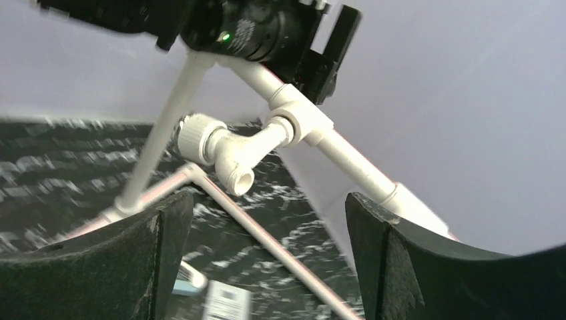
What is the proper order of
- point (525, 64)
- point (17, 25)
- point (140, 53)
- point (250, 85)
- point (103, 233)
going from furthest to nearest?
point (140, 53) → point (525, 64) → point (17, 25) → point (250, 85) → point (103, 233)

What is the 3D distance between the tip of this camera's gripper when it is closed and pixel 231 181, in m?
0.046

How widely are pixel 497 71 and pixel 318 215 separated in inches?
21.07

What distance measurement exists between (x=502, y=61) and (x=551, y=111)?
124mm

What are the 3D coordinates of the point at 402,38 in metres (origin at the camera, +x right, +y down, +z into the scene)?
(0.277, -0.291, 0.671)

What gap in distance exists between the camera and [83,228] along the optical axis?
46.5 centimetres

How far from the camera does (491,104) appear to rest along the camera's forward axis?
565mm

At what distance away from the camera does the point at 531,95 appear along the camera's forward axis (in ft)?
1.720

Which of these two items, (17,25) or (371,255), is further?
(17,25)

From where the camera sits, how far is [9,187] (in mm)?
445

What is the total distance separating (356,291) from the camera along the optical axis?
28.44 inches

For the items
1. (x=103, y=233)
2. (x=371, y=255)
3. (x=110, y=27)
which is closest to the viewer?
(x=103, y=233)

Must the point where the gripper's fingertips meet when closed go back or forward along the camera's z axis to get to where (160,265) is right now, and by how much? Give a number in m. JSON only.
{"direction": "back", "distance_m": 0.040}

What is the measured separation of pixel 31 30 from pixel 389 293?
64.9 centimetres

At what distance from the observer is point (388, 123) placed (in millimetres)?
704

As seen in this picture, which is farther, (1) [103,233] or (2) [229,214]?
(2) [229,214]

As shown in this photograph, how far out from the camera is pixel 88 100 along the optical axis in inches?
24.81

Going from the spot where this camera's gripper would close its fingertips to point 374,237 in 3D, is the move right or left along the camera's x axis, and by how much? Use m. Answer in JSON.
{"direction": "right", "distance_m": 0.041}

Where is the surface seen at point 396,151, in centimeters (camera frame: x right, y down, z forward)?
(27.2, -2.7, 69.7)

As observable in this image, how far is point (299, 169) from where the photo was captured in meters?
0.888

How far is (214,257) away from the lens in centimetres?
56.5

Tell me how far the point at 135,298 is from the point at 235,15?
0.198m

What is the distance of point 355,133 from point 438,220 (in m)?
0.508

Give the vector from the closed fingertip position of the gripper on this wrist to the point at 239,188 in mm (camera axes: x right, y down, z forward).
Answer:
(-21, -1, 41)

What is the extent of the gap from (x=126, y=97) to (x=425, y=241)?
29.35 inches

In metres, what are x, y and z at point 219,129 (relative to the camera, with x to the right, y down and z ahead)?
(-0.049, -0.026, 0.222)

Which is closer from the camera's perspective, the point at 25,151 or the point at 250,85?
the point at 250,85
